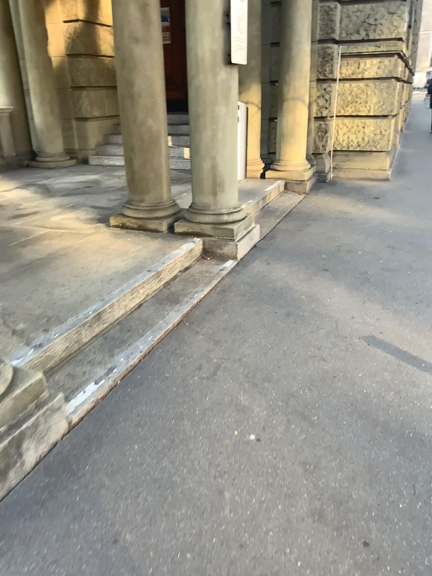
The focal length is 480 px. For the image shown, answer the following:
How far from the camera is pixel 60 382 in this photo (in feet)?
7.33

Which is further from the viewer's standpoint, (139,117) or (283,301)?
(139,117)

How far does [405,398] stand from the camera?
2346 mm

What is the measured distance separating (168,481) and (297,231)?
3.37m

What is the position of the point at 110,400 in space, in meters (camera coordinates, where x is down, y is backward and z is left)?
(0.57, -2.32, 0.51)

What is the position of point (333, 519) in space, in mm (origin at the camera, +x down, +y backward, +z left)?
(848, -1711, -420)

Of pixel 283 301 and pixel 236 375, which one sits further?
pixel 283 301

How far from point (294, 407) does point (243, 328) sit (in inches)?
31.3

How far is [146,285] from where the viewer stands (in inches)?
130

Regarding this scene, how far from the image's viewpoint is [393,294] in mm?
3461

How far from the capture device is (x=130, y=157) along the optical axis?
14.3ft

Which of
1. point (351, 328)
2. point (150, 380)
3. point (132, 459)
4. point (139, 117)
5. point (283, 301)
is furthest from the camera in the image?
point (139, 117)

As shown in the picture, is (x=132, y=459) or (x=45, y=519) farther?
(x=132, y=459)

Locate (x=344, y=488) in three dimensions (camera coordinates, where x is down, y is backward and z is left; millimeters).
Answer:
(791, -1839, -495)

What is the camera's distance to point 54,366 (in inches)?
86.0

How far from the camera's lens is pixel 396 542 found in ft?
5.35

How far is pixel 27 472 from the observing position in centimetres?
189

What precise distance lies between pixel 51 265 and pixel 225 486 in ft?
7.32

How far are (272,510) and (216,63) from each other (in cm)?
328

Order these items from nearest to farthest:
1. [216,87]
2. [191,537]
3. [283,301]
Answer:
[191,537] → [283,301] → [216,87]

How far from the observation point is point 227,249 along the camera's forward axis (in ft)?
13.6

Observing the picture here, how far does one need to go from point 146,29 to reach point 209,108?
84 cm

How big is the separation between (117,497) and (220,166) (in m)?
2.93
